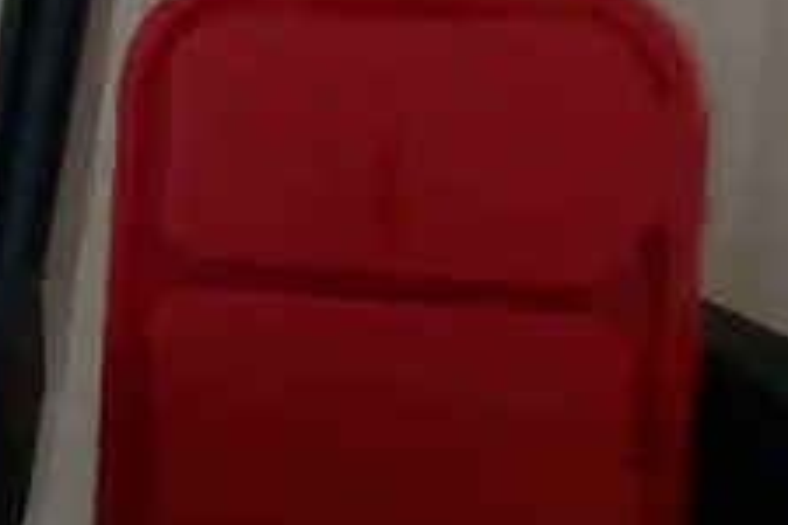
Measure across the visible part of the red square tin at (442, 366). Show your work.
Actual size ≈ 4.4 cm
Edge pixels: (101, 354), (693, 375)
Size in the image = √((693 − 101)² + (375 − 354)²) = 592 px
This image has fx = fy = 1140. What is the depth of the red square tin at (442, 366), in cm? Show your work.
Distance from the camera = focal length × actual size ÷ size in the image = 1140 × 4.4 ÷ 592 = 8.5 cm
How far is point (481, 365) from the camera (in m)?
0.083
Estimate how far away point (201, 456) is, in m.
0.086
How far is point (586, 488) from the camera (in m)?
0.082
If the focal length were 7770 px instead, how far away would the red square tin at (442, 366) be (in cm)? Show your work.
Distance from the camera = focal length × actual size ÷ size in the image = 7770 × 4.4 ÷ 592 = 57.8 cm
